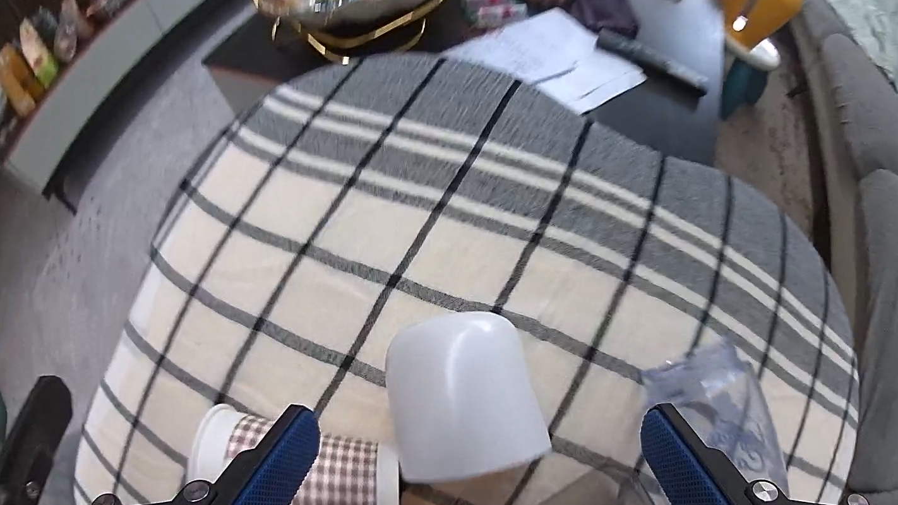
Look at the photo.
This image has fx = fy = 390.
What's the distance between the white cup located at [465, 411] and the houndstooth paper cup located at [346, 502]? Use inches. approx. 2.5 inches
How wide is the white cup located at [465, 411], so I know how far to open the claw? Use inches. approx. 2.3 inches
camera to the white cup located at [465, 411] distance pls
Use inches. approx. 5.6 inches
